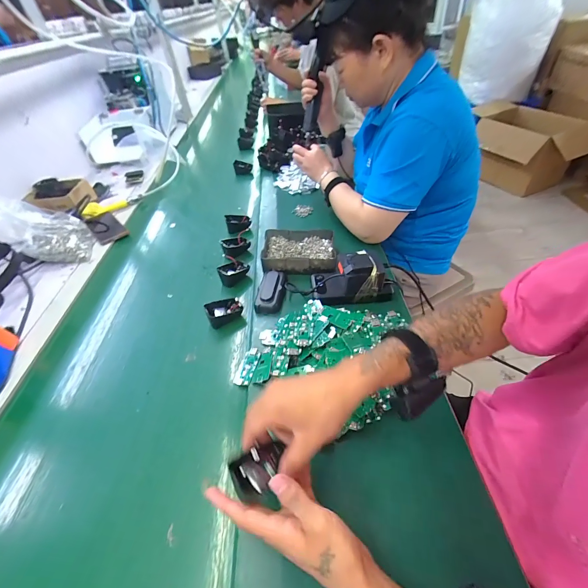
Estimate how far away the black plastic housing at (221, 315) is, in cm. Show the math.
Endpoints: (207, 318), (241, 304)
Real size ≈ 7.1 cm
Size in pixels = √((241 - 207)² + (318 - 304)²) = 37 px
Focal length ≈ 300 px
Depth = focal length × real size / size in pixels = 300 × 7.1 / 37 = 57.6 cm
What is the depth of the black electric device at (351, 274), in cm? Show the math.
Endpoints: (312, 290), (392, 282)
Real size ≈ 15.5 cm
Size in pixels = √((392 - 312)² + (290 - 282)²) = 80 px
Depth = focal length × real size / size in pixels = 300 × 15.5 / 80 = 58.1 cm
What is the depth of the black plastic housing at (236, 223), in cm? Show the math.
Endpoints: (226, 223), (251, 223)
Real size ≈ 6.8 cm
Size in pixels = 251 - 226 = 25 px
Depth = focal length × real size / size in pixels = 300 × 6.8 / 25 = 81.6 cm
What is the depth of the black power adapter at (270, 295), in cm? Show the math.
Endpoints: (276, 271), (266, 314)
Real size ≈ 9.0 cm
Size in pixels = √((276 - 266)² + (314 - 271)²) = 44 px
Depth = focal length × real size / size in pixels = 300 × 9.0 / 44 = 61.4 cm
